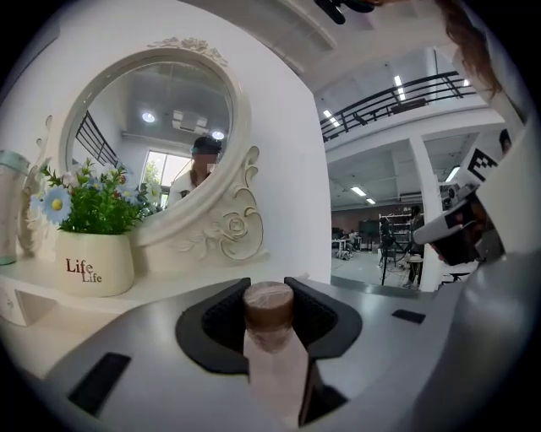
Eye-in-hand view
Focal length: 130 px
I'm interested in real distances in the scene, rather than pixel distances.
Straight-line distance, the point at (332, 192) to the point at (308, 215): 4331 mm.
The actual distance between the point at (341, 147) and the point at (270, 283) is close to 2890 mm.
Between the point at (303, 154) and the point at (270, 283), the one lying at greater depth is the point at (303, 154).
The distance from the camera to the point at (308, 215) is 524 mm.
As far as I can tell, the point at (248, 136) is 319 mm from the camera.
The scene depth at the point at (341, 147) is 2162 mm.
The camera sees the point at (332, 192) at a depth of 4239 mm.
